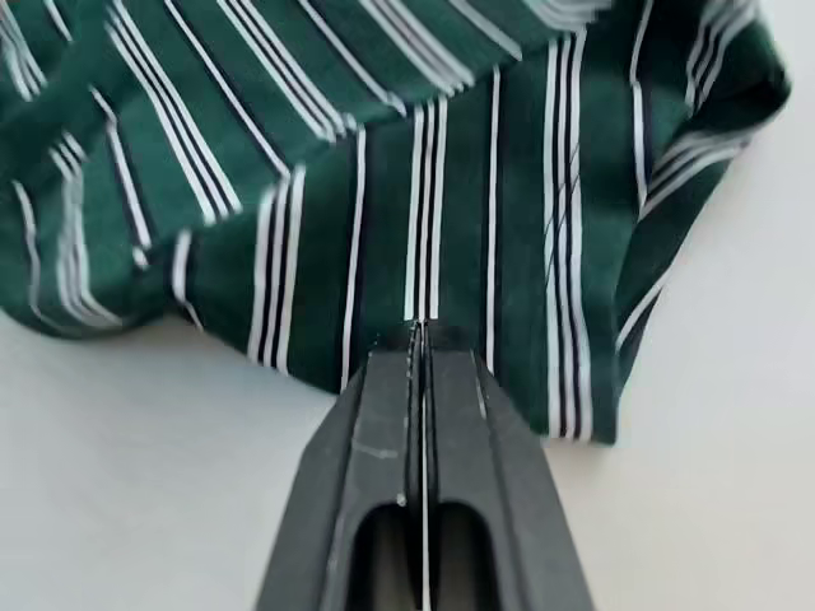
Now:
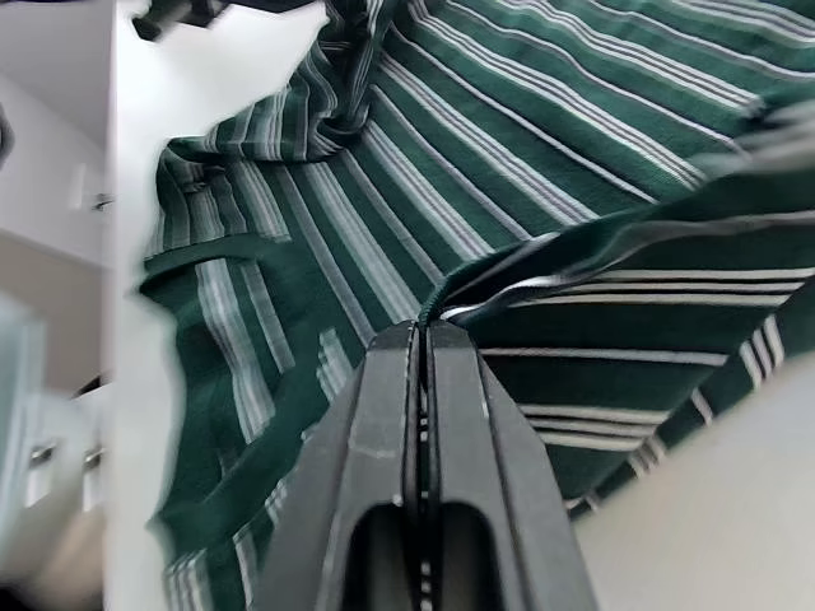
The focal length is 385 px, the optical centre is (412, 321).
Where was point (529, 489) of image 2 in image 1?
on the gripper
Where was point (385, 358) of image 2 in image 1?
on the gripper
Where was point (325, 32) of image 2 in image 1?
out of view
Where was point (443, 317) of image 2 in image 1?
on the gripper
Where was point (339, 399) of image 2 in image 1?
on the gripper
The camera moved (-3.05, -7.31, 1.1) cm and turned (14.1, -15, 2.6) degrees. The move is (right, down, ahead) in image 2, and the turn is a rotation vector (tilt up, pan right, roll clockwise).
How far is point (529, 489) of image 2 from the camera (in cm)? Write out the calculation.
Match in image 1: it moves with the camera, so can't triangulate
Estimated depth: about 5.6 cm
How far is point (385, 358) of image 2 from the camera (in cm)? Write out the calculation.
Match in image 1: it moves with the camera, so can't triangulate
Estimated depth: about 7.5 cm
